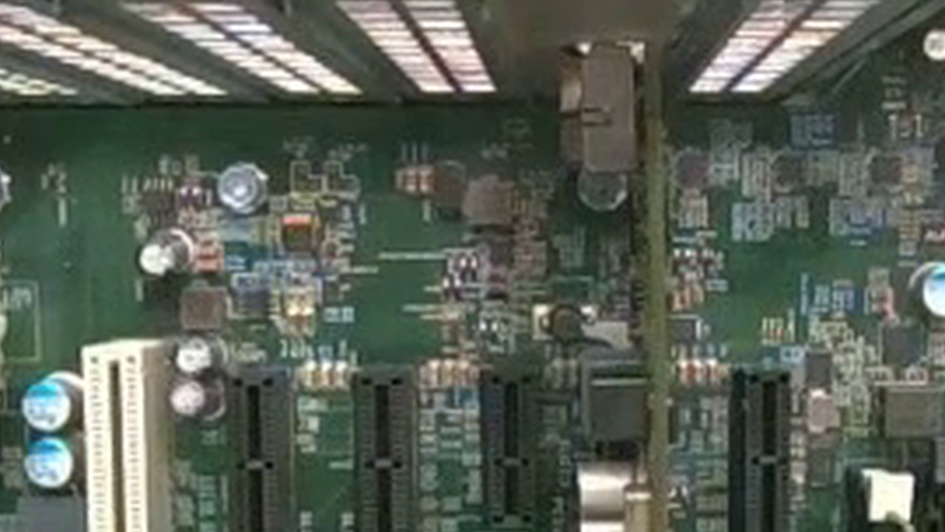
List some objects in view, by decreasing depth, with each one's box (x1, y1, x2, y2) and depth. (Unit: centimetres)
- cylindrical capacitor: [24, 434, 77, 494]; 22.0 cm
- cylindrical capacitor: [21, 371, 84, 434]; 21.9 cm

